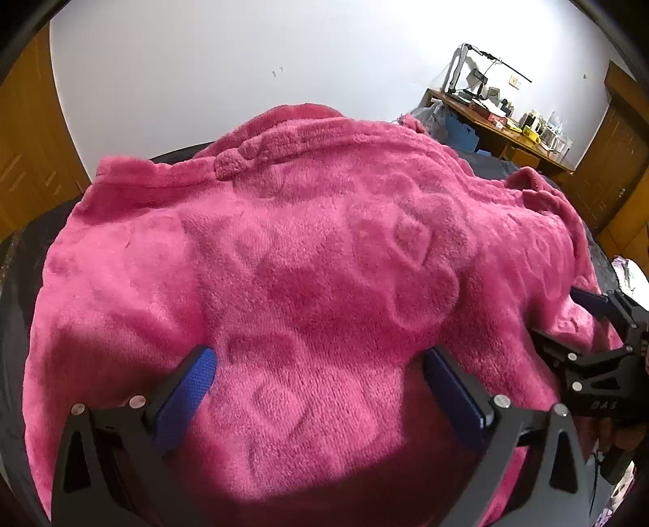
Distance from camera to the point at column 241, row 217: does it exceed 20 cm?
nope
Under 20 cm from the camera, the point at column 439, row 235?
yep
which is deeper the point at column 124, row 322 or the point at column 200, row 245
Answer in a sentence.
The farther one is the point at column 200, row 245.
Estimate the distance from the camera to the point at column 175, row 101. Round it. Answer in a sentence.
I'd say 84 cm.
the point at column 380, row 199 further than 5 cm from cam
yep
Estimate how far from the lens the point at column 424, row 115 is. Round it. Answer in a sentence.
The camera is 120 cm from the point at column 424, row 115.
